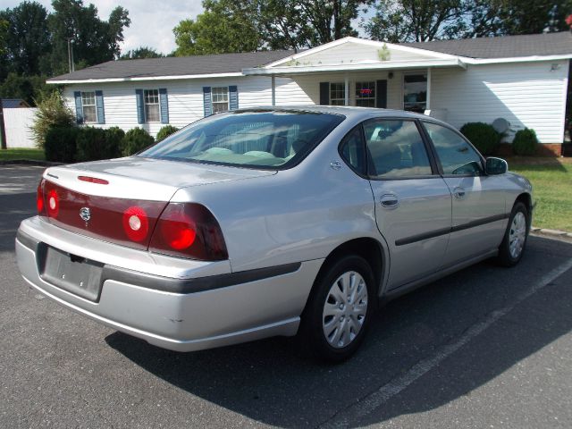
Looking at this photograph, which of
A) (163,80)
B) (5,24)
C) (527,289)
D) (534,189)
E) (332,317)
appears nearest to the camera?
(332,317)

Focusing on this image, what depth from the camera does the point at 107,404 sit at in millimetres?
2926

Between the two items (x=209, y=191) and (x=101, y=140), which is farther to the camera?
(x=101, y=140)

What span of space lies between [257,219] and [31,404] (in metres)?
1.62

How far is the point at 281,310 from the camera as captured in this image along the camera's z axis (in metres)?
2.97

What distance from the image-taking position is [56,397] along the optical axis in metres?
2.99

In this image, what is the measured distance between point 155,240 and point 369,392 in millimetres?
1531

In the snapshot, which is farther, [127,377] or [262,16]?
[262,16]

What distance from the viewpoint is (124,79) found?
2205 cm

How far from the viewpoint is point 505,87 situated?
16500 millimetres

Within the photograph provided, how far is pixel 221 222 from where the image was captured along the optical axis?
2.68 meters

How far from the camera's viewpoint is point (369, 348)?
3.71m

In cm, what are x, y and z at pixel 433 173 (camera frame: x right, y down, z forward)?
(118, -33, 425)

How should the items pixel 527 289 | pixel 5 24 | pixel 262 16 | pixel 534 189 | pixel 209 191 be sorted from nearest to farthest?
pixel 209 191 → pixel 527 289 → pixel 534 189 → pixel 5 24 → pixel 262 16

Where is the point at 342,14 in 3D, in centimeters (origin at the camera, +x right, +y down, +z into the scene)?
(372, -1310, 3462)

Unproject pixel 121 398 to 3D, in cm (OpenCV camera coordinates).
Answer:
(-93, 104, 299)

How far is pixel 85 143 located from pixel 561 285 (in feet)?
50.9

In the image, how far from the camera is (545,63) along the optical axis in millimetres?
15820

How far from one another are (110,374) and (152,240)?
3.50 feet

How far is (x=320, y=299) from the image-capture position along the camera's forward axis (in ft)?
10.5

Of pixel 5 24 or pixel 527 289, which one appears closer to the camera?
pixel 527 289

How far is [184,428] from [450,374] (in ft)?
5.54

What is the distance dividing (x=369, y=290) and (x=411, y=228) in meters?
0.60
